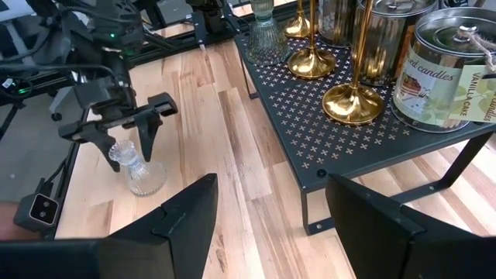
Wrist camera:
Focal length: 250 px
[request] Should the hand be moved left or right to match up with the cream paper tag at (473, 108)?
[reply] Aligning the TCP with the cream paper tag at (473, 108) requires a shift to the right.
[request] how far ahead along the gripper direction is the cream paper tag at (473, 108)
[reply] Counting only the direction the gripper points, the cream paper tag at (473, 108) is ahead of the jaw tips by 4.2in.
